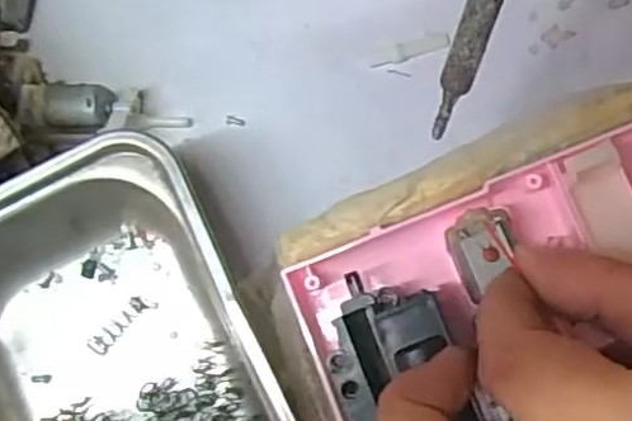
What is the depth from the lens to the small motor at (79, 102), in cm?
26.6
